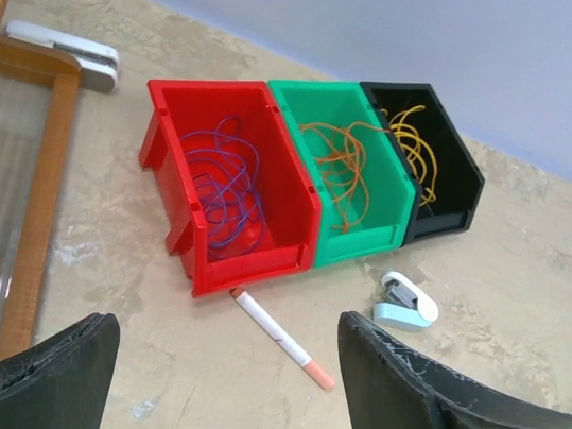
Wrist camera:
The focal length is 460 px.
- teleop check: sideways distance from claw to the black bin at pixel (444, 217)?
- Right by 9.0in.
- how far r the fingers from the white stapler at pixel (406, 312)
- 14.1in.
- how much further does the gripper need to advance to be level with the black bin at pixel (444, 217)
- 11.4in.
